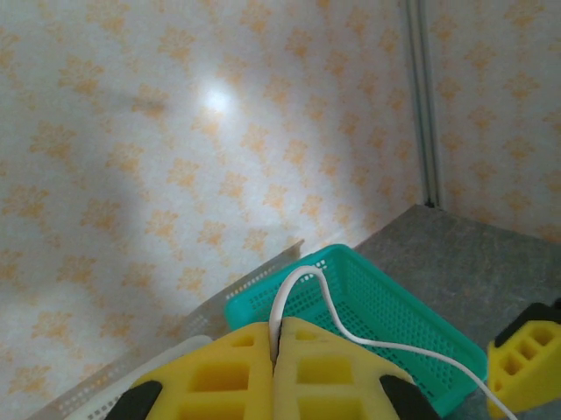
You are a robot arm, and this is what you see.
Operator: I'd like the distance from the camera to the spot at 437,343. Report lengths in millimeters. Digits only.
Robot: 472
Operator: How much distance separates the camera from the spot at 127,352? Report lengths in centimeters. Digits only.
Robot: 60.5
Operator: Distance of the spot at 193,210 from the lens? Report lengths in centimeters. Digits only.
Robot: 60.0
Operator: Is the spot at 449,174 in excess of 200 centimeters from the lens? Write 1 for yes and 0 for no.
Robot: 0
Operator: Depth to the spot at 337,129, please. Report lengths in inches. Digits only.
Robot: 28.1
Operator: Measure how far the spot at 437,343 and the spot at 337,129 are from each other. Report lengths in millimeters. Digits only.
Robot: 437
